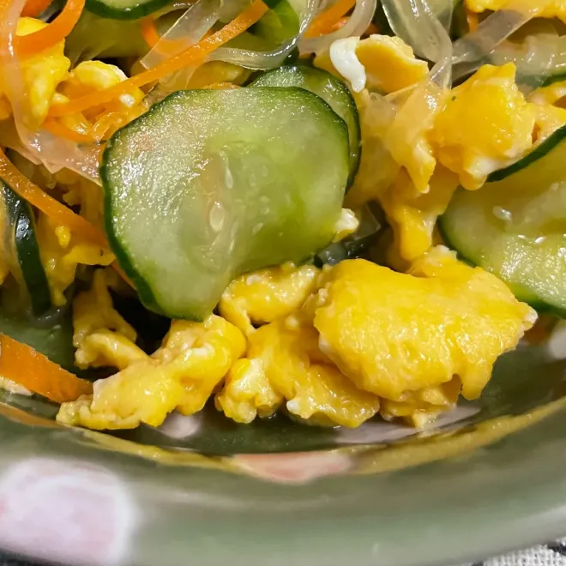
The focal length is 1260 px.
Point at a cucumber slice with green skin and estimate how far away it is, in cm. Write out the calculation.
Location: (220, 190)
Edges: (116, 251), (344, 122)
Size in the image = √((344 − 116)² + (251 − 122)²) = 262 px
Physical size ≈ 3.9 cm
Distance from the camera = focal length × physical size / size in the image = 1260 × 3.9 / 262 = 18.8 cm
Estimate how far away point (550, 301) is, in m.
0.195
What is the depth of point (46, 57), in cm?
19.5
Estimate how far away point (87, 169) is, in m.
0.193
